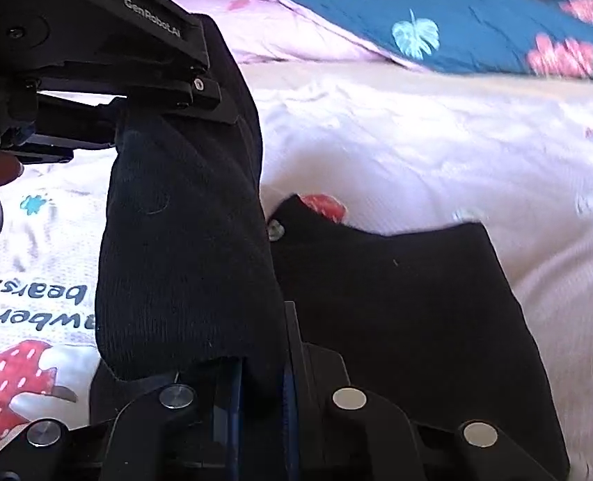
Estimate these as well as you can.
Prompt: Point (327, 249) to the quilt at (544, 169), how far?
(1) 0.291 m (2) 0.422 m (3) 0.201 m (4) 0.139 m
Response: 1

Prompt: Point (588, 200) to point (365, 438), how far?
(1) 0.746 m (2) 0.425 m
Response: 2

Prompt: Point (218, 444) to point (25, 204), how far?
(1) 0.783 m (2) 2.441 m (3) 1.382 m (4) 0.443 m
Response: 4

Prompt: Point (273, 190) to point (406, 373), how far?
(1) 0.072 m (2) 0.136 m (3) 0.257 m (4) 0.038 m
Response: 3

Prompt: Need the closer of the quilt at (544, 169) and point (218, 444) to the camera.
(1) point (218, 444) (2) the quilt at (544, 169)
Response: 1

